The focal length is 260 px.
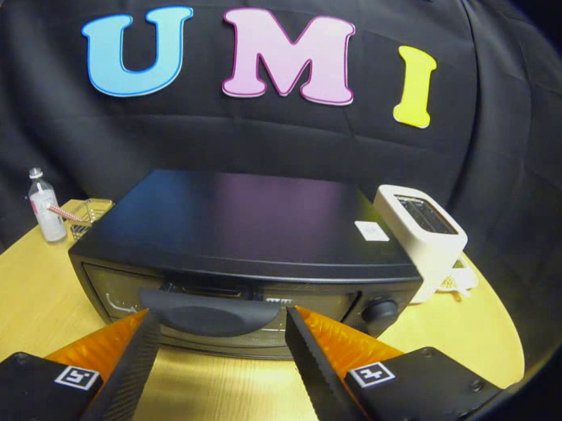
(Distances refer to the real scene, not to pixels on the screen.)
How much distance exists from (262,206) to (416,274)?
0.593 feet

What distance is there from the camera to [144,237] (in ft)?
0.692

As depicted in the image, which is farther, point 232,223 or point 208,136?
point 208,136

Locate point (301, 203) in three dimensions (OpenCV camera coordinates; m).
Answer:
(0.025, -0.009, 0.310)

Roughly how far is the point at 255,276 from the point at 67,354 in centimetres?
14.2

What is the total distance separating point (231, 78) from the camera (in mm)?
588

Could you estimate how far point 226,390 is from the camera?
23.7 centimetres

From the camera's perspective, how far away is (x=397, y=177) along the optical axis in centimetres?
80.3

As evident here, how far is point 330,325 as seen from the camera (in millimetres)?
124

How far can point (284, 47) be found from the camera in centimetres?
56.3

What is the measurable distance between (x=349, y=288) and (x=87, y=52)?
848 mm

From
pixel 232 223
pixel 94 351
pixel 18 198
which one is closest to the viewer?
pixel 94 351

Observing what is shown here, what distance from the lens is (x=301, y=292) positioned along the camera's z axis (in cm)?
19.8

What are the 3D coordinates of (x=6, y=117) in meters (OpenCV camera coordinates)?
(-0.850, -0.358, 0.436)

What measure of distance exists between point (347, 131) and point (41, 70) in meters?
0.945

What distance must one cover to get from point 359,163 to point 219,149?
41.0 centimetres

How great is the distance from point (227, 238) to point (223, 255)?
1.02 inches

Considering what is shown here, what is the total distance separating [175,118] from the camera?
0.616 m

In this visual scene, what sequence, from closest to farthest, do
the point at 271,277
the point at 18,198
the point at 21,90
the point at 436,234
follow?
the point at 271,277 < the point at 436,234 < the point at 21,90 < the point at 18,198

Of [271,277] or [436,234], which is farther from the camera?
[436,234]

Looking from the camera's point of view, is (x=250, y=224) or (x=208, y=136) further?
(x=208, y=136)

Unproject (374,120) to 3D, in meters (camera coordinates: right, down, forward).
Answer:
(0.285, -0.291, 0.698)

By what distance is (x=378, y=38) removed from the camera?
1.883 feet
